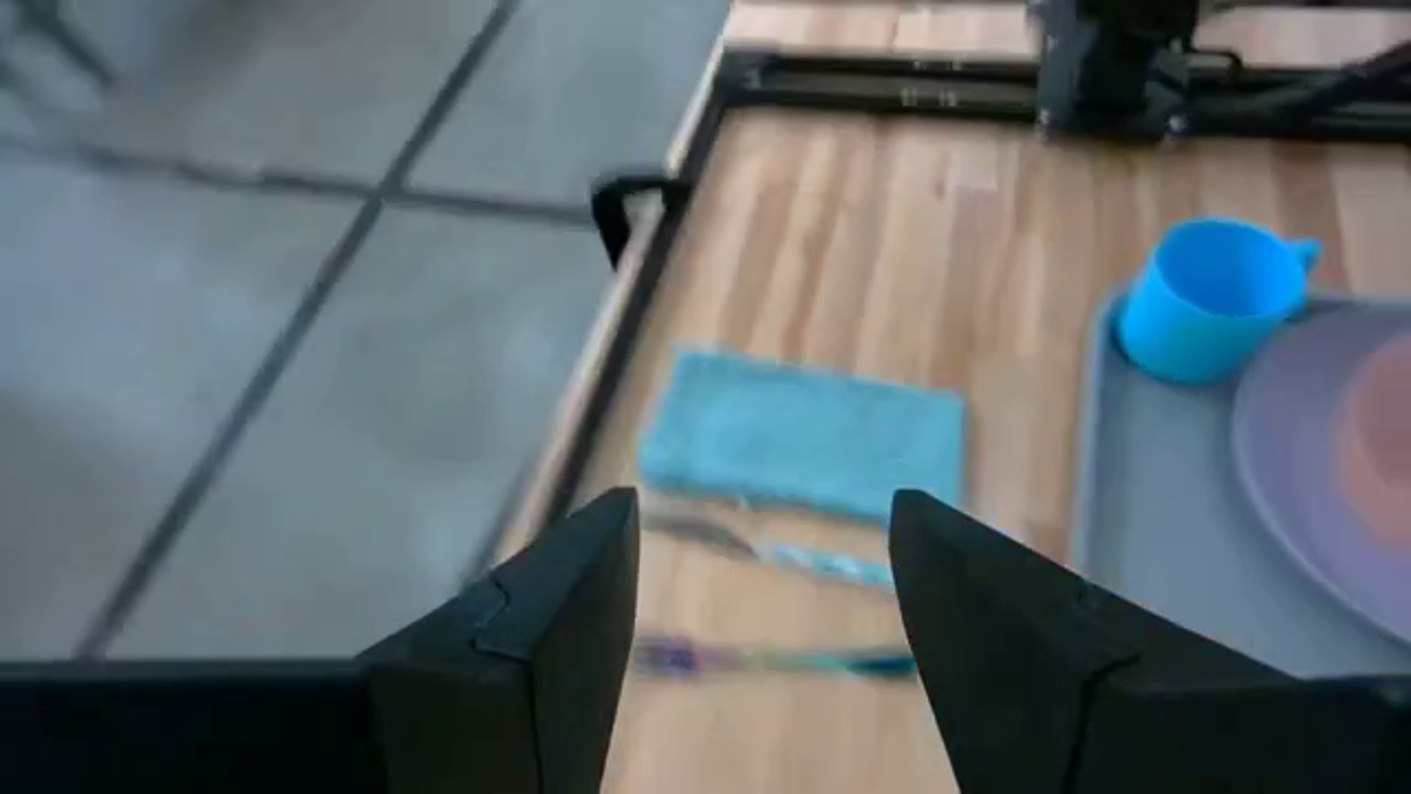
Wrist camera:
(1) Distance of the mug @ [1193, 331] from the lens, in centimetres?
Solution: 48.1 cm.
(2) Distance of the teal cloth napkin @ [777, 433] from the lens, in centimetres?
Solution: 56.7 cm.
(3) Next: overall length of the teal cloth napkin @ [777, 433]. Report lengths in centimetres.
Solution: 24.2 cm.
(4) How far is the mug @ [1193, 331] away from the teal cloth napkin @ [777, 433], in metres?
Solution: 0.298 m.
